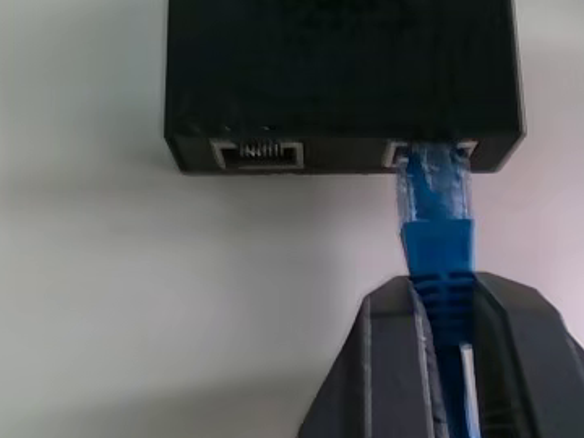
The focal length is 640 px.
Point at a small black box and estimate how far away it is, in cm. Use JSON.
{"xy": [343, 17], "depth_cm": 10.0}
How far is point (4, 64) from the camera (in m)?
0.11
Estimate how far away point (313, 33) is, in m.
0.10
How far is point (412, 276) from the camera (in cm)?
9.6
